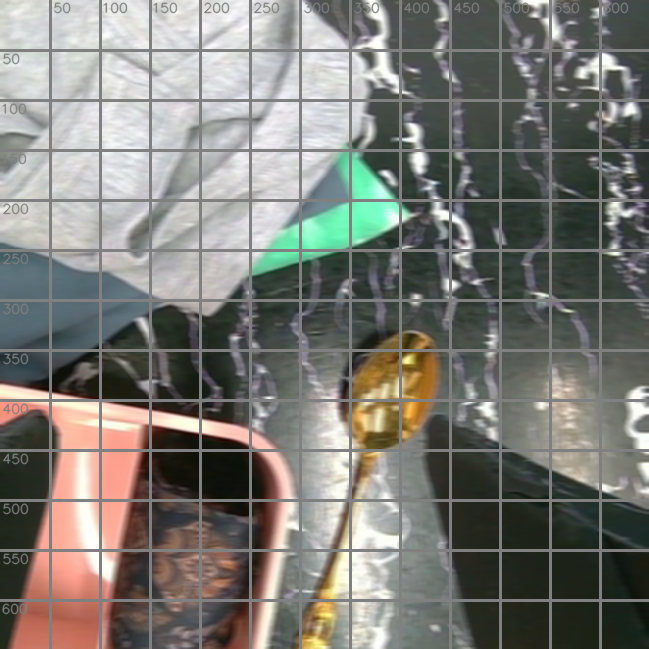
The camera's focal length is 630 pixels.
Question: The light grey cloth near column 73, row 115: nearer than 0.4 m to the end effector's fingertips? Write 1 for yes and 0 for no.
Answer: 1

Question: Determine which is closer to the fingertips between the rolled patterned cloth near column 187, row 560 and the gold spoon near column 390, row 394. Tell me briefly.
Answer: Should be the rolled patterned cloth.

